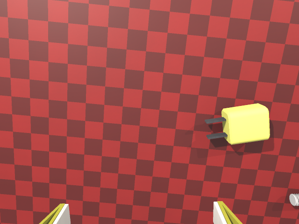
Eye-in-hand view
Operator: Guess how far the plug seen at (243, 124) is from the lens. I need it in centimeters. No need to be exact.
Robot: Approx. 17 centimetres.
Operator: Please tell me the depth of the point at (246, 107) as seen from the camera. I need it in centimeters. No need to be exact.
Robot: Approx. 18 centimetres.
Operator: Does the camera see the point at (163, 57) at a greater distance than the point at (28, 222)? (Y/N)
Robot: N.
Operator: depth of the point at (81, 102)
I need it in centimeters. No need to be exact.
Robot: Approx. 19 centimetres.
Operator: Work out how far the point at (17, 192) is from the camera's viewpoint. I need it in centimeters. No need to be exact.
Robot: Approx. 21 centimetres.
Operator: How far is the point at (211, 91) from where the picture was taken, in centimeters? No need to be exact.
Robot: Approx. 18 centimetres.
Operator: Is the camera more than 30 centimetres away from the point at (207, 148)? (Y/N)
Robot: N.
